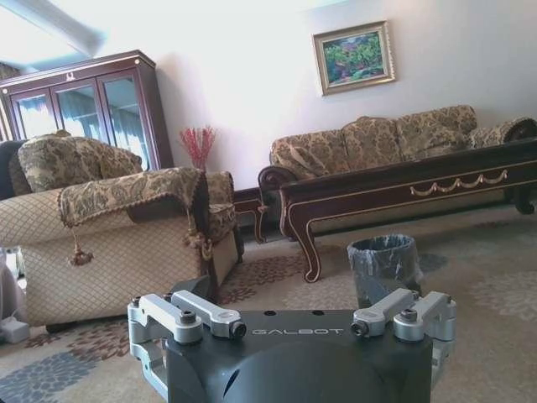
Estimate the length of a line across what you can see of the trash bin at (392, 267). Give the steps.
True span ≈ 21.0 cm
Edge pixels: (353, 275), (418, 262)
Span in pixels = √((418 - 353)² + (275 - 262)²) = 66 px
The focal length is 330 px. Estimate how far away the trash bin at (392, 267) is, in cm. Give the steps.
Depth = focal length · true span / span in pixels = 330 · 21.0 / 66 = 105.0 cm
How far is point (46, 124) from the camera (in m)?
3.408
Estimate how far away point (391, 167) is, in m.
1.510
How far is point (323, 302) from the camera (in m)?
1.369
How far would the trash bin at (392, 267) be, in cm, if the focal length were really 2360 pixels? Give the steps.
Depth = focal length · true span / span in pixels = 2360 · 21.0 / 66 = 750.9 cm
